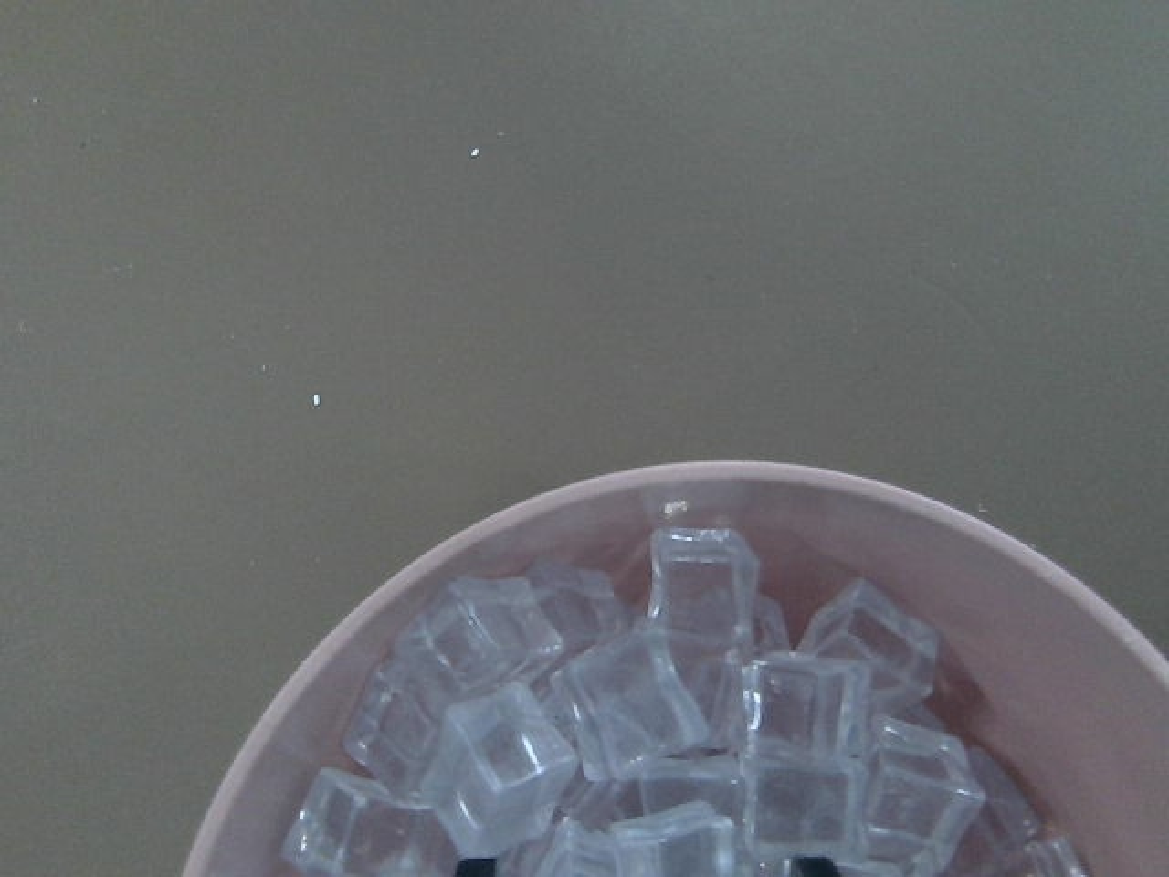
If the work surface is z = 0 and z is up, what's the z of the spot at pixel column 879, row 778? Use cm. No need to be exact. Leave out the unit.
6
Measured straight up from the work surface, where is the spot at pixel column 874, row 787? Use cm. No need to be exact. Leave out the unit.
6
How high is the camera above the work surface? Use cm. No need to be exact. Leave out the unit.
25
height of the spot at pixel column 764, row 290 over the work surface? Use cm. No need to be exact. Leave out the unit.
0
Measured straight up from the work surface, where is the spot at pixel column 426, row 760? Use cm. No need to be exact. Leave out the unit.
8
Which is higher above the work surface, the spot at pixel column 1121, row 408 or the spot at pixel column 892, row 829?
spot at pixel column 892, row 829
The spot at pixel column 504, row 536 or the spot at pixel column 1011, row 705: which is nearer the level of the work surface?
spot at pixel column 1011, row 705
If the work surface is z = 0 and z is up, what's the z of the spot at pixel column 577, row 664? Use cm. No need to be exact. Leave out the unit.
7
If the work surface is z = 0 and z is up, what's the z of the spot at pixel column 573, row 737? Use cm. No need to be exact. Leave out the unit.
8
